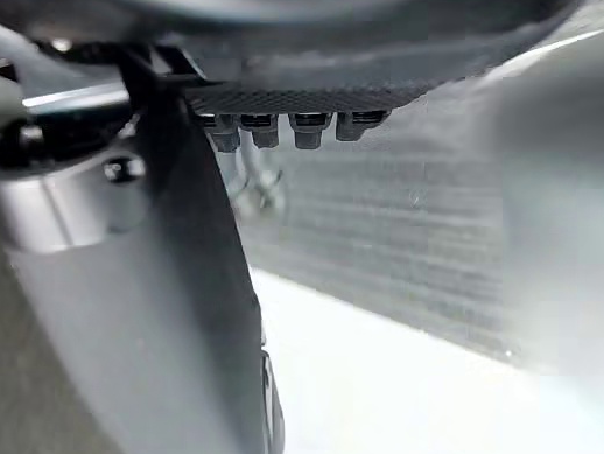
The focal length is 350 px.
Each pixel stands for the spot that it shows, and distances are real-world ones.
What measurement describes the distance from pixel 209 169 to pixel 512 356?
76.8cm

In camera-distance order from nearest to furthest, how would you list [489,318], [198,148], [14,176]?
[14,176] → [198,148] → [489,318]

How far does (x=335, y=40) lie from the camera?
0.052m

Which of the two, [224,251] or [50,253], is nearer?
[50,253]

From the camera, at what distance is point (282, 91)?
0.242ft

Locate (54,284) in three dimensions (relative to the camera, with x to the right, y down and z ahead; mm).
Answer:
(-39, 9, 54)

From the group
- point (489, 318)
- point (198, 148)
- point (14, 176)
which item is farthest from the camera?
point (489, 318)

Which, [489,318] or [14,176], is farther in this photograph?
[489,318]

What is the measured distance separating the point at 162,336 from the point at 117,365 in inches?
0.40

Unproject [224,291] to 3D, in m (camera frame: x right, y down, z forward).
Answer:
(-0.016, 0.013, 0.071)

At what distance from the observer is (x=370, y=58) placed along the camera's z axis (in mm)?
58

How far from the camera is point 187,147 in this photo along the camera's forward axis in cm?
6.2

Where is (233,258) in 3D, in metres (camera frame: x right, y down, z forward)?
(-0.015, 0.007, 0.074)

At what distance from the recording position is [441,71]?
0.063 m

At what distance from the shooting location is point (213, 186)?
0.226 feet

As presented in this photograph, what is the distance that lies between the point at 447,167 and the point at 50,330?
2.294 feet

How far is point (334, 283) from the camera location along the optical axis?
91.0cm

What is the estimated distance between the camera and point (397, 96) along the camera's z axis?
8.9 cm

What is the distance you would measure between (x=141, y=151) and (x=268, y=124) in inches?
2.61

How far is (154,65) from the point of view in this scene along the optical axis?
0.182 feet

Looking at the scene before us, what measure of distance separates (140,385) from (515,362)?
768mm

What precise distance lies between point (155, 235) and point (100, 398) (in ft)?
0.120
